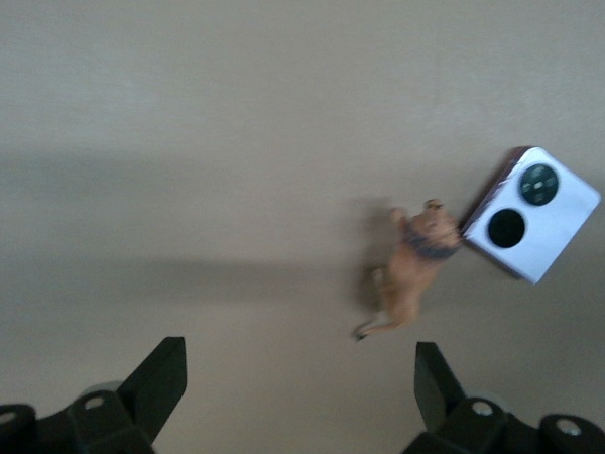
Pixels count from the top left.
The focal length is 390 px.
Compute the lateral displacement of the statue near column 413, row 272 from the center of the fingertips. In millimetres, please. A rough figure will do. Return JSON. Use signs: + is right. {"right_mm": 67}
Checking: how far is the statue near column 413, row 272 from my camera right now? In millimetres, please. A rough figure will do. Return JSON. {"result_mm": 253}
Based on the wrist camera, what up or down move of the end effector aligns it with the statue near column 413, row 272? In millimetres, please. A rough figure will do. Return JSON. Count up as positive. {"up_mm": 18}
